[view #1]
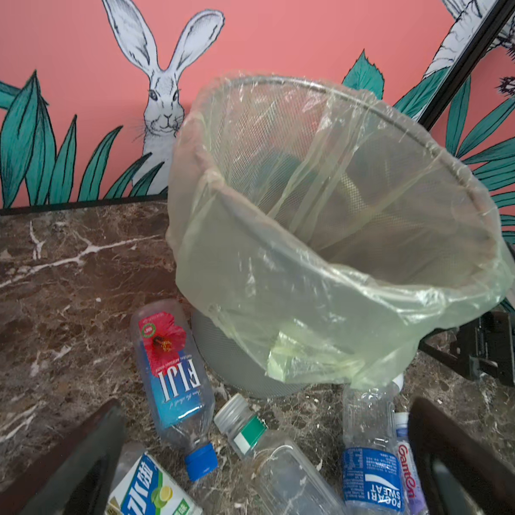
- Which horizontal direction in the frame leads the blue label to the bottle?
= left
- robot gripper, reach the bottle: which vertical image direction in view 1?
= down
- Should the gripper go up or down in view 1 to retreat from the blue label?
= up
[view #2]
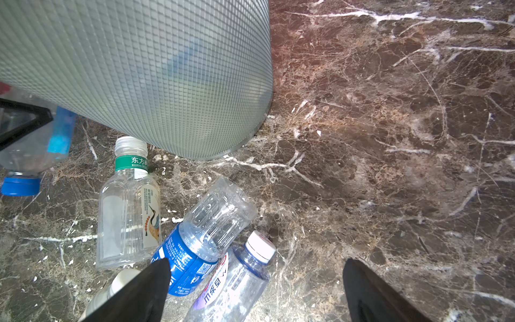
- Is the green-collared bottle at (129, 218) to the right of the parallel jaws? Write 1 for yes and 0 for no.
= 0
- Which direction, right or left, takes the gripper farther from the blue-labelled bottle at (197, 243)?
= right
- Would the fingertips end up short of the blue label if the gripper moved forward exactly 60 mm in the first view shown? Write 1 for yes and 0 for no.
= 1
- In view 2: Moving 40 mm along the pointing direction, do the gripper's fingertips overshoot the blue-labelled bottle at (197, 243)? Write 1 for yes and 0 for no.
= 0
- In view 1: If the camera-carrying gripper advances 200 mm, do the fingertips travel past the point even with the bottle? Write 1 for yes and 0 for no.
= 1
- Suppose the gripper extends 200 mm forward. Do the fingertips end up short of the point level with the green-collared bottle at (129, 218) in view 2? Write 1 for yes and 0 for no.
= 0
